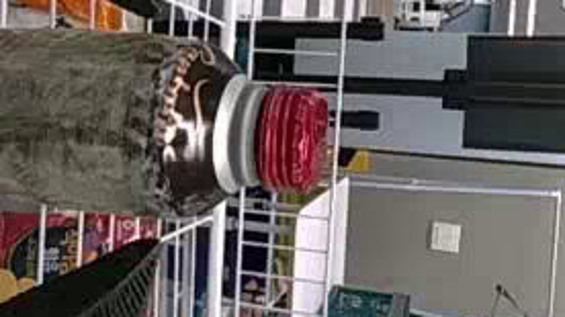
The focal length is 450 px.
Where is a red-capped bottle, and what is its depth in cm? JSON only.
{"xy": [123, 123], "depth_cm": 12.9}
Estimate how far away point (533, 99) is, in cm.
117.4
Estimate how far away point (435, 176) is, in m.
1.966
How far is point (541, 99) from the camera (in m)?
1.170
